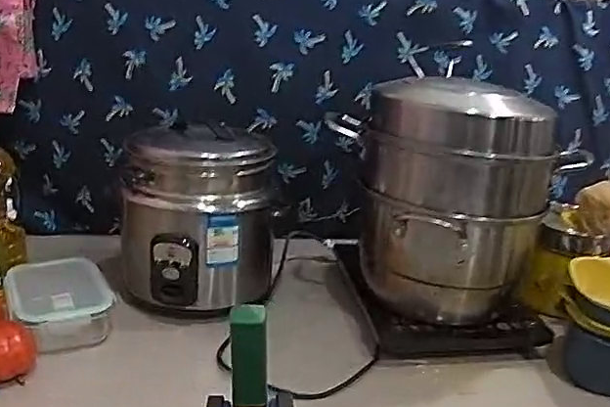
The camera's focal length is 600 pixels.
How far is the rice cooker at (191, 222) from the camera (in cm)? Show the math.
Actual size ≈ 22.4 cm
Edge pixels: (121, 222), (272, 222)
Apparent size = 272 - 121 = 151 px
Distance = focal length * actual size / apparent size = 600 * 22.4 / 151 = 89.0 cm
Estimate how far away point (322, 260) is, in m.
1.143
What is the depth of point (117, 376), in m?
0.760
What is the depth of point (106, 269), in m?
1.067
